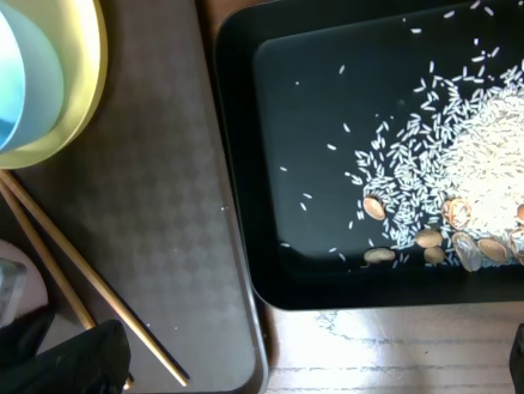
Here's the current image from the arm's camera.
Needed: the hand-frame displacement taking the fingertips to the plate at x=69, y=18. I need it in inches.
Answer:
6.9 inches to the left, 3.3 inches up, 9.2 inches forward
